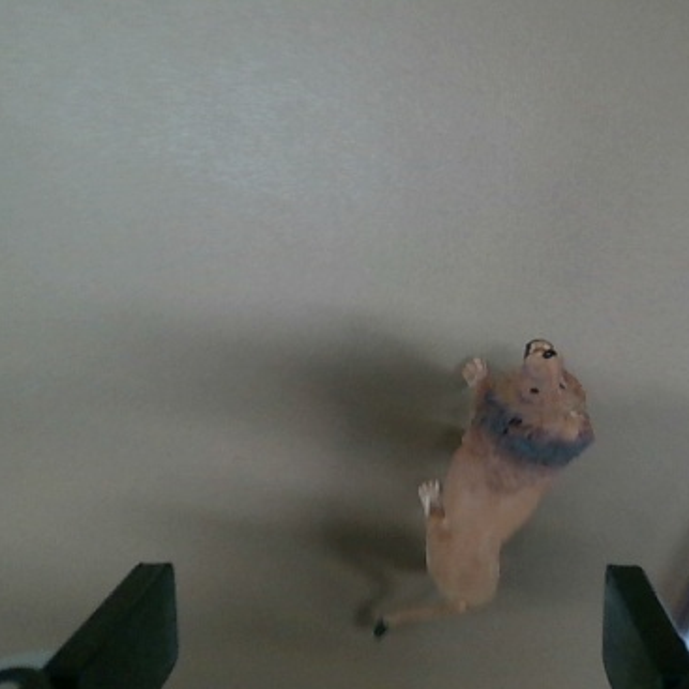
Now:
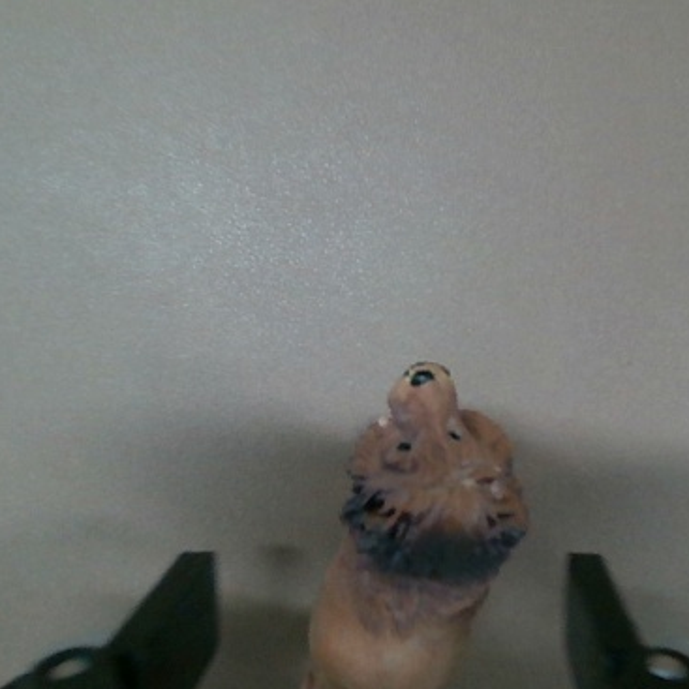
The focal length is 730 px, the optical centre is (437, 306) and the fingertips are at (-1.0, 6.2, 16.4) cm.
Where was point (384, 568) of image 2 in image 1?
[517, 457]
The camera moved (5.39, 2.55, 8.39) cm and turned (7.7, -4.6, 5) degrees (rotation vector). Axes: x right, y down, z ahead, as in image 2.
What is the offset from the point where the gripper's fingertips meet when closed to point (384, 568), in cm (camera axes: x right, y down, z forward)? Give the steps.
Match in image 1: (517, 457)
Lens distortion: small
Without the rotation = (517, 457) rotated by (-7.7, 4.6, -5) degrees = (599, 555)
Shift in x = 599 - 384 = 215 px
Pixels from centre = 599 - 437 = 162 px
Depth = (focal length * move right - pixels from centre * move ahead) / shift = (730 * 5.39 - 162 * 8.39) / 215 = (3934.7 - 1359.18) / 215 = 2575.52 / 215 = 12.0 cm
Right of the camera = (x - centre x) * depth / focal length = (384 - 437) * 12.0 / 730 = -0.9 cm
Down from the camera = (y - centre y) * depth / focal length = (568 - 306) * 12.0 / 730 = 4.3 cm
Offset = (right, down, depth) - fingertips = (-0.9, 4.3, 12.0) - (-1.0, 6.2, 16.4) = (0.1, -1.9, -4.4) cm
If I closed now, would that point be between the fingertips? no
